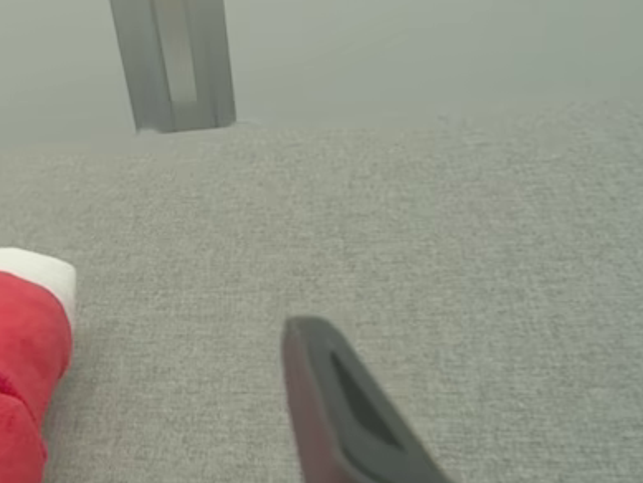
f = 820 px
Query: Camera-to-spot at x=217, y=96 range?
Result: approximately 73.9 cm
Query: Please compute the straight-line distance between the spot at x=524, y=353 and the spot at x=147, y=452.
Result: approximately 11.7 cm
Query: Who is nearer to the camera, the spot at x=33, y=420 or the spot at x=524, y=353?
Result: the spot at x=33, y=420
